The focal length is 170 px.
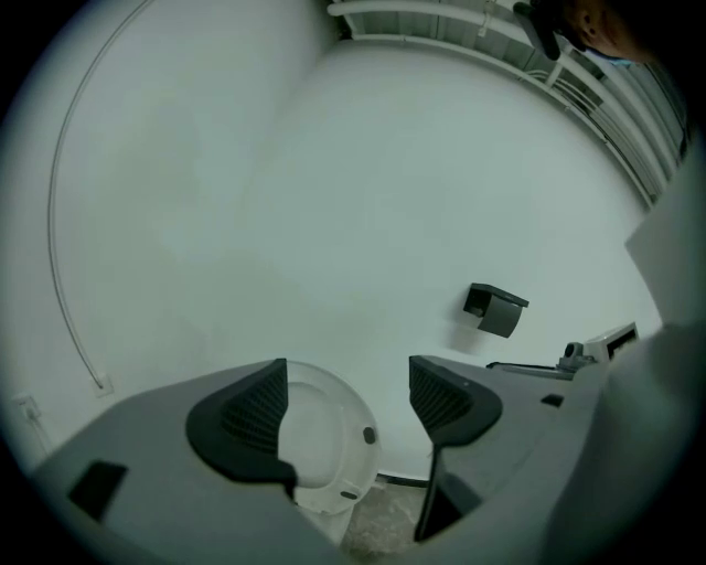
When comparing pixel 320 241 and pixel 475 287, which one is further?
pixel 320 241

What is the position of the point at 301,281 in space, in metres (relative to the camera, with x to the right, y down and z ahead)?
(-0.199, 0.003, 0.630)

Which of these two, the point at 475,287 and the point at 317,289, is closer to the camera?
the point at 475,287

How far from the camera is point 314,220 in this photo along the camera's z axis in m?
0.62

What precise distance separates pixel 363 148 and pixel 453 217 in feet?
1.50

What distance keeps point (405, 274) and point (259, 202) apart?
27.86 inches

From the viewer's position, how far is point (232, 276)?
2.273 feet

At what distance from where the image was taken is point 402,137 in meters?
0.55

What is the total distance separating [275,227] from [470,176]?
0.82 m

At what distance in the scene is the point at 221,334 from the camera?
70.9cm

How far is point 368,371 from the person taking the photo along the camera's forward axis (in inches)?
22.91

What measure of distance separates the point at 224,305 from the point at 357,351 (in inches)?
26.81

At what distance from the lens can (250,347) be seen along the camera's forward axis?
2.228ft

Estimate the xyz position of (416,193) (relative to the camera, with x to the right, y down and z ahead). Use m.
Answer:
(0.231, -0.320, 0.545)

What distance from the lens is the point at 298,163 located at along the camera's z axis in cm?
63.3

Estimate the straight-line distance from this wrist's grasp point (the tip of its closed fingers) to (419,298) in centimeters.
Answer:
49.1

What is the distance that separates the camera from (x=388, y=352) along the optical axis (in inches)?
22.40

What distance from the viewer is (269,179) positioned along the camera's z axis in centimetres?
65.9

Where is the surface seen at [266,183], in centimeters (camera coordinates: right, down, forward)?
(-40.5, -45.8, 66.2)

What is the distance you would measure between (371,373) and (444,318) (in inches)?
13.22

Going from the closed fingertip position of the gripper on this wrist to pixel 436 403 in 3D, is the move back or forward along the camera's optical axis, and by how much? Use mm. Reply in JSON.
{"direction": "back", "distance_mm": 50}

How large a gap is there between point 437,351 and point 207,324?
41.87 inches

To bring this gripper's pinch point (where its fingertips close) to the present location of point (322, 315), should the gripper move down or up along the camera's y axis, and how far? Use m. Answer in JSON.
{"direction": "down", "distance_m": 0.074}

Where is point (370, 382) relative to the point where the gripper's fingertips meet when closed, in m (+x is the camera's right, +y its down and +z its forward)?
(0.058, 0.336, 0.470)
